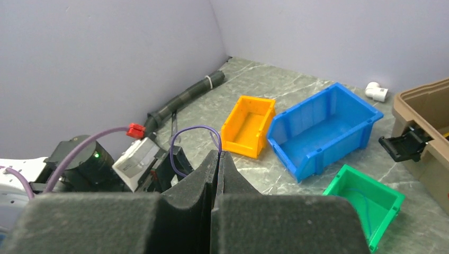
In reality, the blue bin at (322, 129) is 172mm wide.
The longest visible dimension of the blue bin at (322, 129) is 250mm.
The estimated distance from the black corrugated hose at (201, 87) to the yellow bin at (245, 127) is 272mm.
The z-distance from the camera to the yellow bin at (245, 127) is 758mm.
Width-wise, the yellow bin at (245, 127) comes in at 127mm.
The estimated depth of the blue bin at (322, 129) from the camera is 665mm.
Seen from the camera, the black corrugated hose lies at a depth of 912mm.
